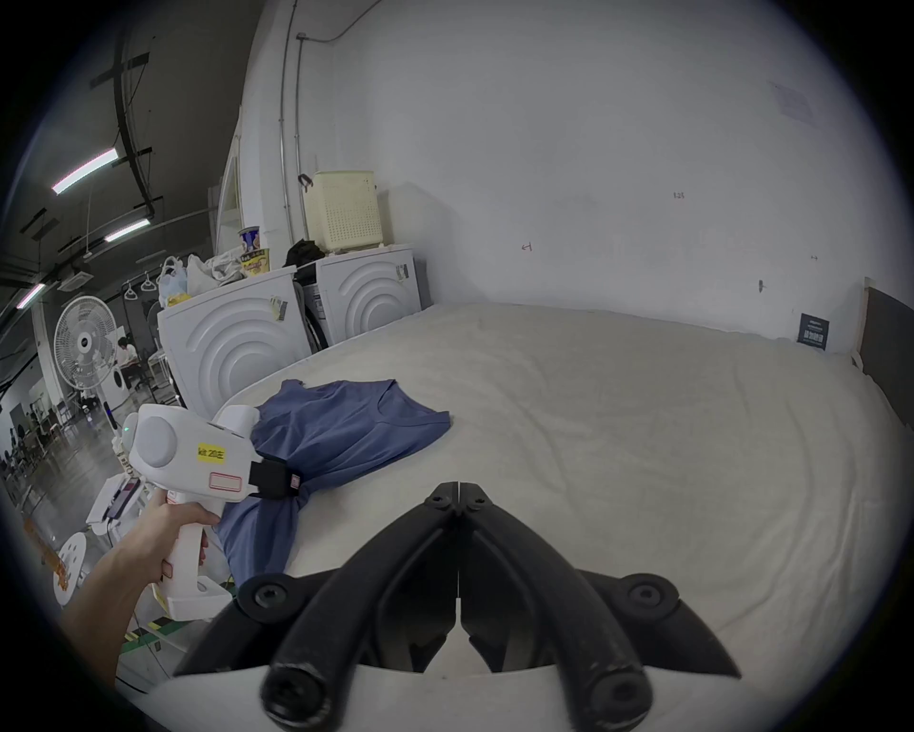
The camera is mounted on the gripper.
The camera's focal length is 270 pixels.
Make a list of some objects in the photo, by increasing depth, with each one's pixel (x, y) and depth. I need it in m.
1. blue shirt: [334, 434]; 0.391 m
2. white washing machine: [353, 293]; 1.103 m
3. beige plastic basket: [342, 214]; 1.201 m

